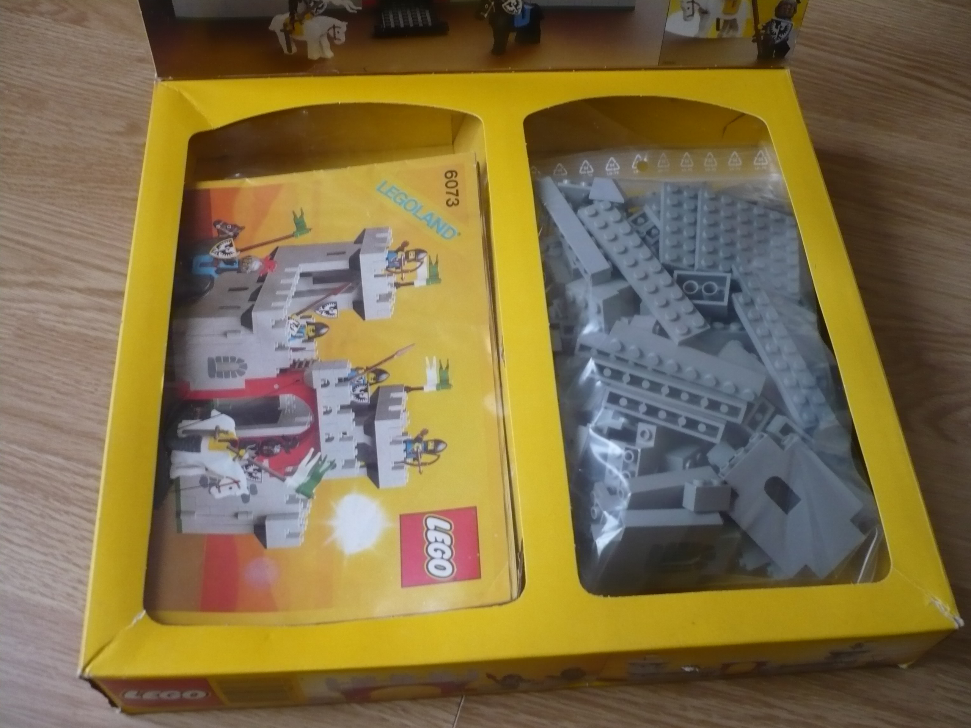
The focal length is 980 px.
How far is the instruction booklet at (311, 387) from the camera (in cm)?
39.0
